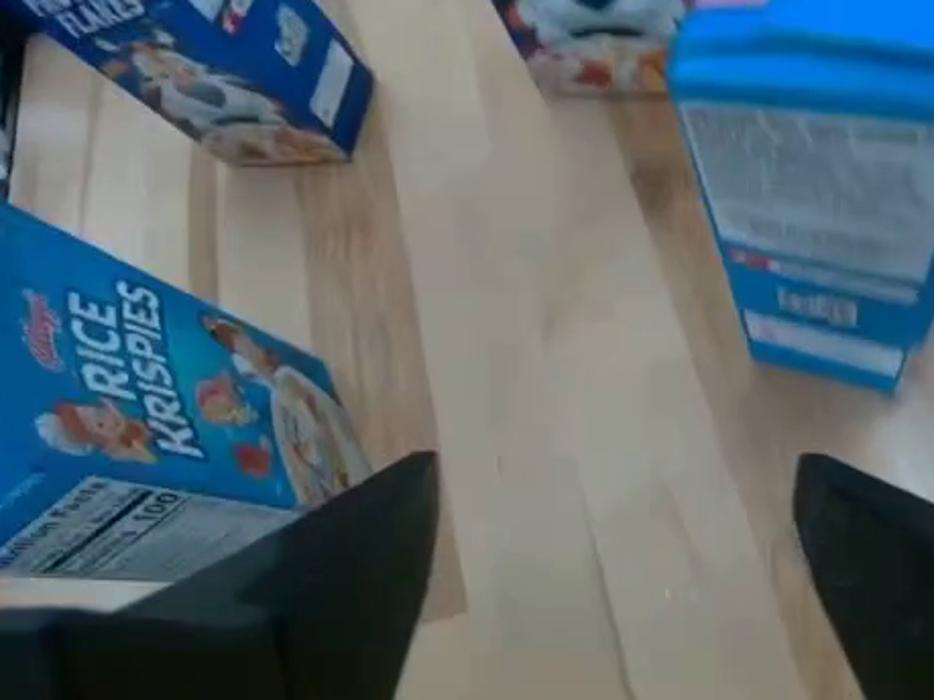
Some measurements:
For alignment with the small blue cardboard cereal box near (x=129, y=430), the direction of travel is left.
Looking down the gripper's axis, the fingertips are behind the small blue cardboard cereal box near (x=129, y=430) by 32 millimetres.
